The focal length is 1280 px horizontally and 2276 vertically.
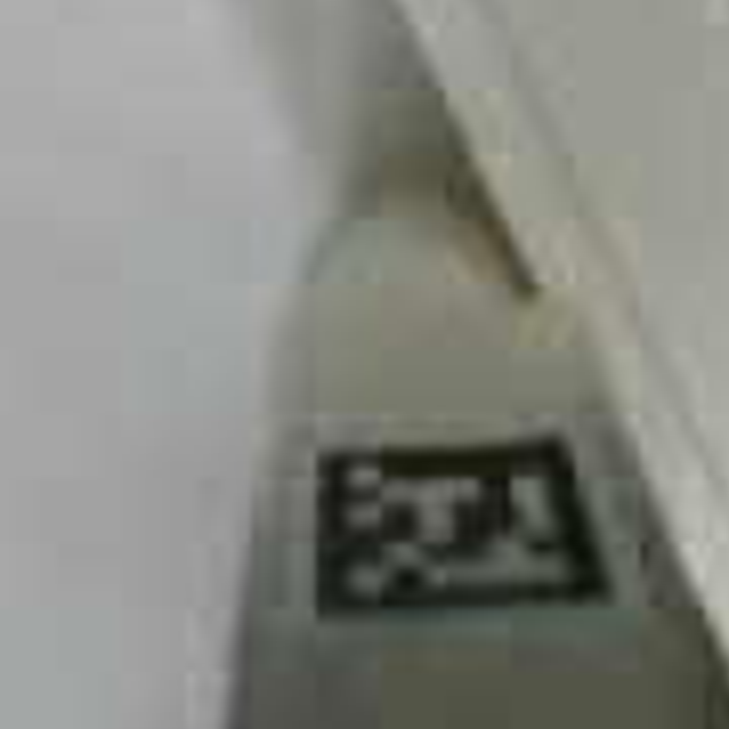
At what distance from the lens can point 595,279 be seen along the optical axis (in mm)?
125

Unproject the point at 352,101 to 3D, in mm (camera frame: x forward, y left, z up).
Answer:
(146, 1, 17)

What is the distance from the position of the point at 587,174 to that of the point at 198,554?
0.184 feet

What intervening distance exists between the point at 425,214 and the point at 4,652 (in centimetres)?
5.8

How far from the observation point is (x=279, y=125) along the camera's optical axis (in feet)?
0.479

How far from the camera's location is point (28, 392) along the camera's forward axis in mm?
150

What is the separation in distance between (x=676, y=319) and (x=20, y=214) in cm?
7.3

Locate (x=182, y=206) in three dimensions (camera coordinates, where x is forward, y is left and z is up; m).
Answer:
(0.147, 0.021, 0.010)

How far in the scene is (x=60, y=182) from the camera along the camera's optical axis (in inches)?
5.74

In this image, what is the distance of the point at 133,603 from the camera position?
0.505ft

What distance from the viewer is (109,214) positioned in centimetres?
14.7

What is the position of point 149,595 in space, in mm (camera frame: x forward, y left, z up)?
(154, 25, -15)

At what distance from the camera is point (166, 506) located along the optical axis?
15.2 centimetres

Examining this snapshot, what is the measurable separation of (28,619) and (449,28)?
0.068 m

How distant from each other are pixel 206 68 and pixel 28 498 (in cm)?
3.6

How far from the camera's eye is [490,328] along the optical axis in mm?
119

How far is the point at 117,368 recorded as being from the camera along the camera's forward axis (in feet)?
0.491
